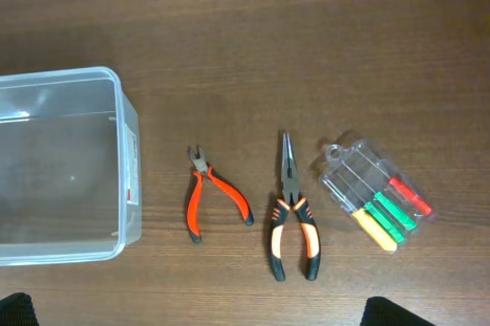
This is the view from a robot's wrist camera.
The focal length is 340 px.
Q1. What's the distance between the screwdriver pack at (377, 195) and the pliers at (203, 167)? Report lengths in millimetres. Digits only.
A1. 198

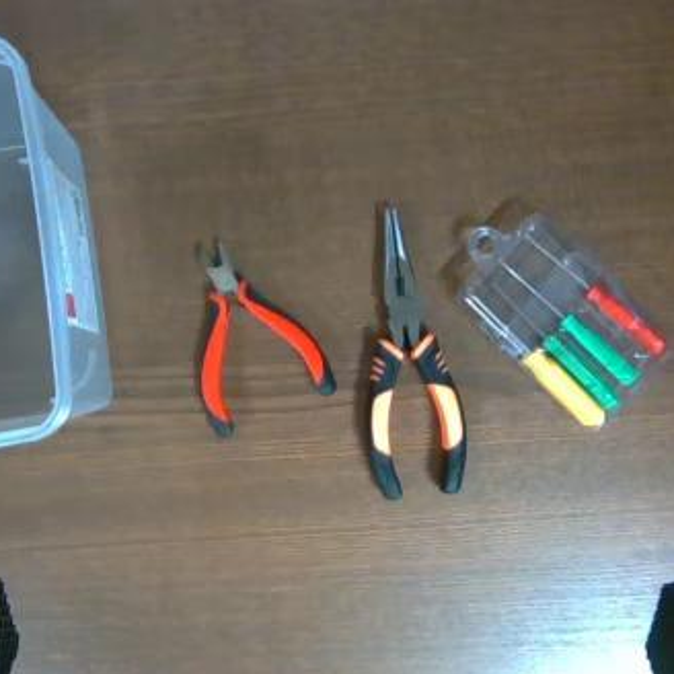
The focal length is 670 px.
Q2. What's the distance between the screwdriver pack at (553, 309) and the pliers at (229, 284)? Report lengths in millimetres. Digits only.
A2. 191

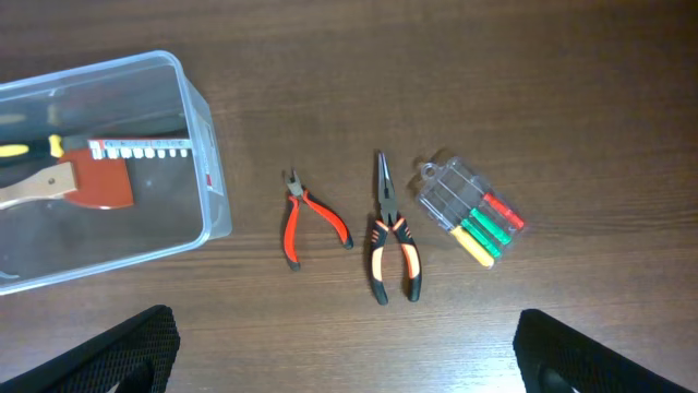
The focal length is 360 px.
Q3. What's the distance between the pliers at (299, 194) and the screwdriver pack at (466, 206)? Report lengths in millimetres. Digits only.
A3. 190

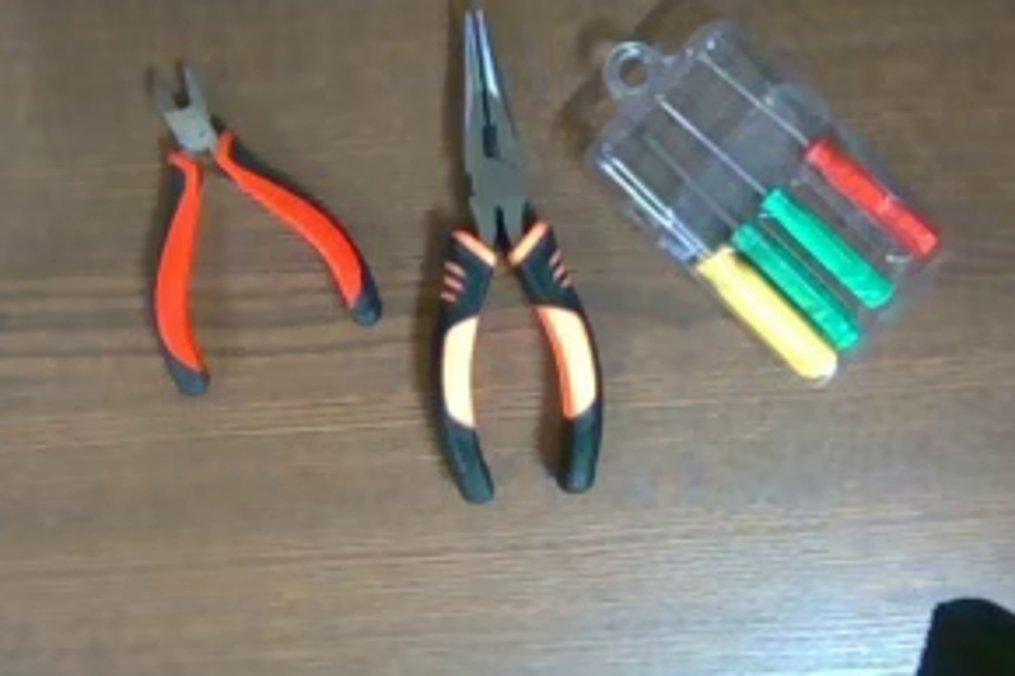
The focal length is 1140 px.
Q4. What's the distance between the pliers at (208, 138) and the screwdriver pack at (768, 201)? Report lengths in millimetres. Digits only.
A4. 195

